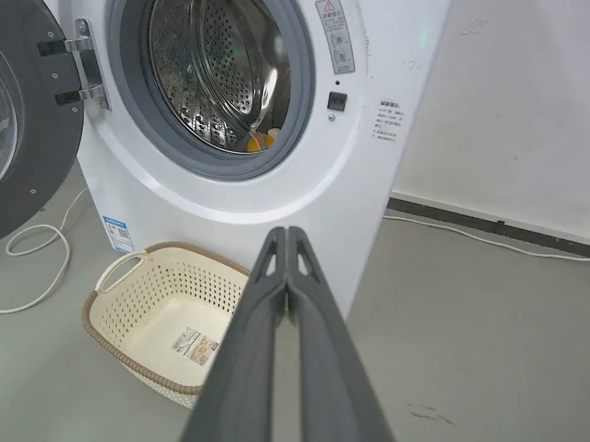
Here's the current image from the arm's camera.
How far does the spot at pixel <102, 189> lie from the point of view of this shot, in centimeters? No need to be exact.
Roughly 62 centimeters
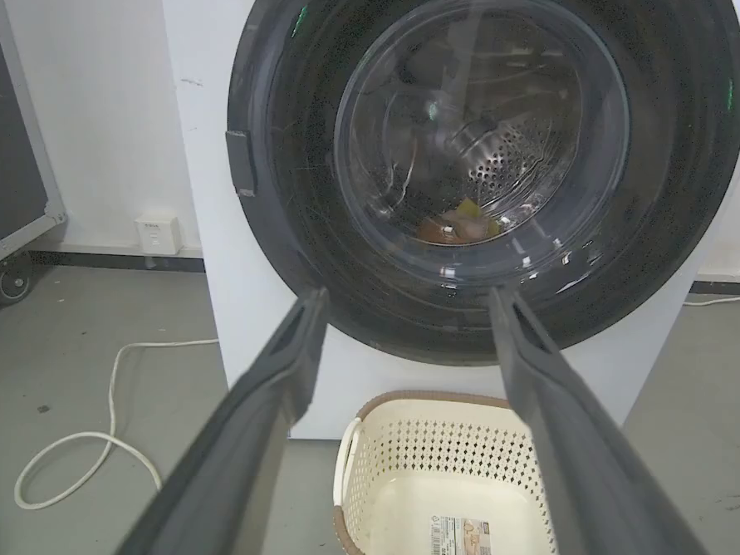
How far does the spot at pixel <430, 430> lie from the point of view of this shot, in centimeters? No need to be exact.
Roughly 59 centimeters
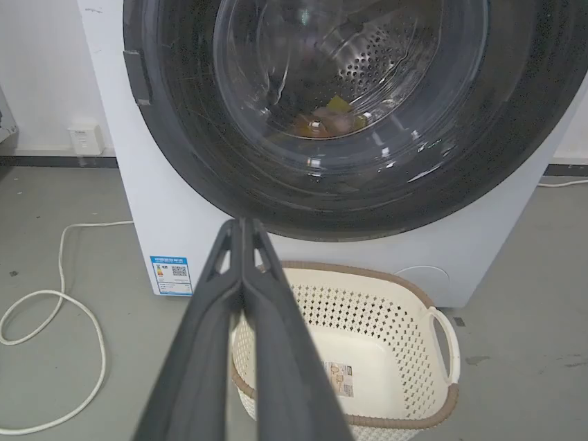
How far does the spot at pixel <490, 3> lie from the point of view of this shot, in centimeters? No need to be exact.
Roughly 35 centimeters
